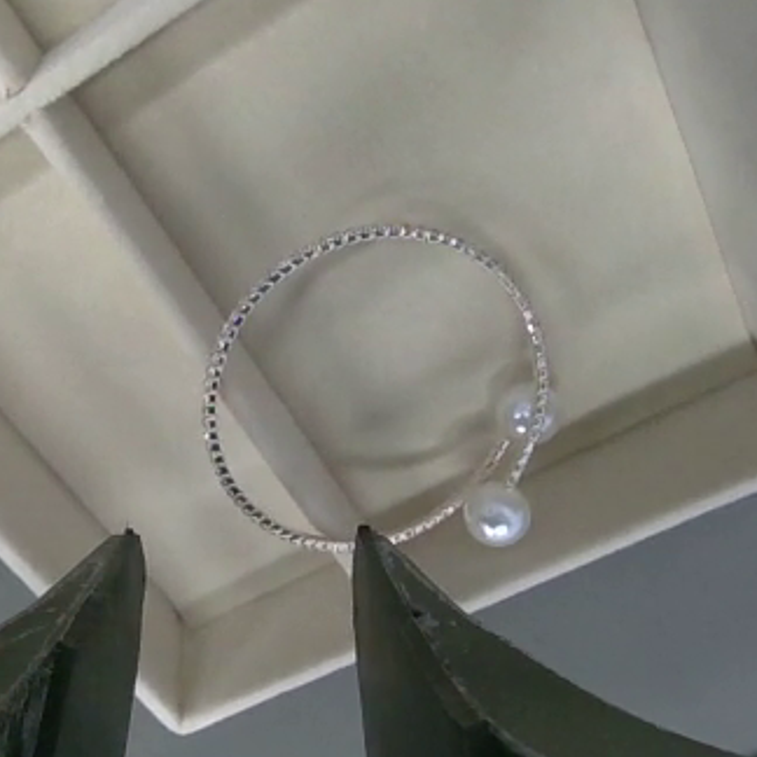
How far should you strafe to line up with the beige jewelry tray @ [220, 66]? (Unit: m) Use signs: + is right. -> -0.004
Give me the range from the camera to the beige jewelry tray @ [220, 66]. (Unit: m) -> 0.140
